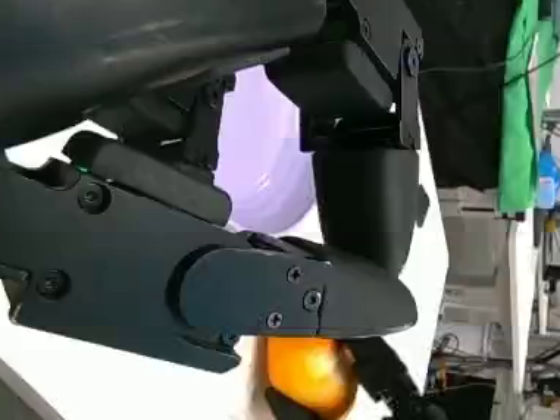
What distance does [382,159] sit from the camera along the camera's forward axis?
0.134 m

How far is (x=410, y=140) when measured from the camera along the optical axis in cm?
13.6

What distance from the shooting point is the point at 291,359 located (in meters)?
0.358

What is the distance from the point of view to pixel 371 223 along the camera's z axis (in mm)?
137

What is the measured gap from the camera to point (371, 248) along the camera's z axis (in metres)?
0.138

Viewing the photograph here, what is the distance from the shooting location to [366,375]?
361mm

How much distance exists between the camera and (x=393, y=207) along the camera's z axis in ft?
0.449
